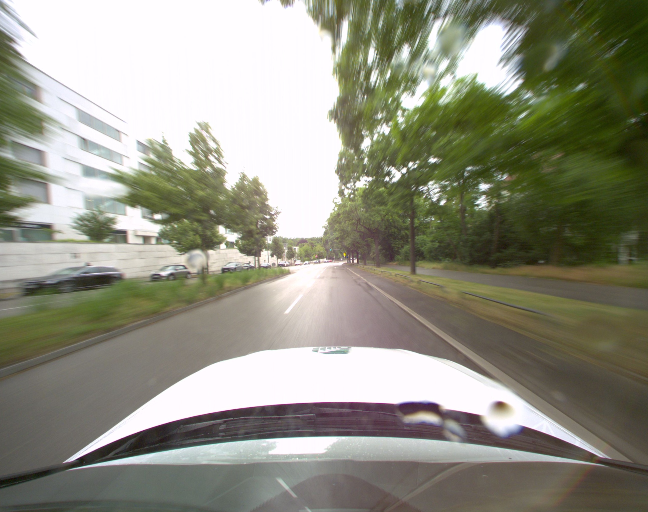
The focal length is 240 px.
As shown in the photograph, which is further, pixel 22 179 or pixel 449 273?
pixel 449 273

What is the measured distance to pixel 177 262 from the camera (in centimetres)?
3349

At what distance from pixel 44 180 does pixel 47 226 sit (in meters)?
27.3

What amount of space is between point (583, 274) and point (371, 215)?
53.3 feet

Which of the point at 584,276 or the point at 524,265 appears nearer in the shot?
the point at 584,276

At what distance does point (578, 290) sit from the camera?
7392 mm

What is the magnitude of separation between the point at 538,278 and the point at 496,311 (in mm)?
7456

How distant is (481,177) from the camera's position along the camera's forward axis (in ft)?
16.1

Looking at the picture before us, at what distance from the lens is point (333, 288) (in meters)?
11.9

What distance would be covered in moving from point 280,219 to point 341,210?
28.2 feet

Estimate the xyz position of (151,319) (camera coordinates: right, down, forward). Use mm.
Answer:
(-4483, 1625, 6131)

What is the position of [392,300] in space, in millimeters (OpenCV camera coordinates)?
(2118, 1515, 8088)

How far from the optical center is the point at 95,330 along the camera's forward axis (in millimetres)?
4934

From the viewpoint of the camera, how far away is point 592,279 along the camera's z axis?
838 centimetres

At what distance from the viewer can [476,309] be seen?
591 cm

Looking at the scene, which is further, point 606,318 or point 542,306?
point 542,306

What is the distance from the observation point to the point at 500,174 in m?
4.49

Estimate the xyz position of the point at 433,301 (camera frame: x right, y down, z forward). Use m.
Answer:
(3.24, 1.44, 7.51)

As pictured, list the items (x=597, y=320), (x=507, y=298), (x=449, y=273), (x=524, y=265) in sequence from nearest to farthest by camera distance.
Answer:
(x=597, y=320) < (x=507, y=298) < (x=524, y=265) < (x=449, y=273)

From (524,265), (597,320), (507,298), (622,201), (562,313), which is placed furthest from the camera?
(524,265)

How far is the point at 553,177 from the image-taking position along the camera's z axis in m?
4.06

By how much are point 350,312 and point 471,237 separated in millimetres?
14511

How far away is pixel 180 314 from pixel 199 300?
5.13ft
